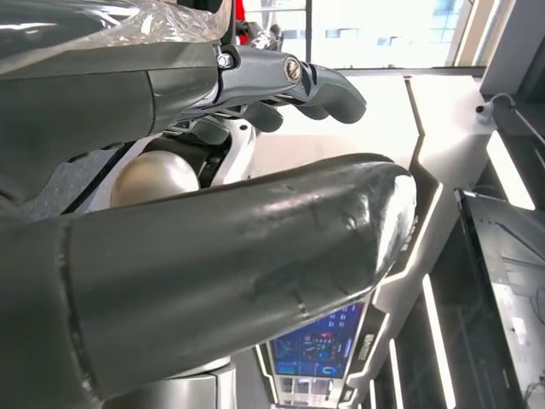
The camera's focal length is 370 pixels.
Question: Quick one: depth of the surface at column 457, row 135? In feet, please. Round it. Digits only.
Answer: 6

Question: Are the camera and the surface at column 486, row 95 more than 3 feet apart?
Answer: yep

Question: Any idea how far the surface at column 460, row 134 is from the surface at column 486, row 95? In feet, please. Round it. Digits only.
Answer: 1

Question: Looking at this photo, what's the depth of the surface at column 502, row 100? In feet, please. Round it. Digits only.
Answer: 6

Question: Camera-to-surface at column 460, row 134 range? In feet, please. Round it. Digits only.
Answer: 6

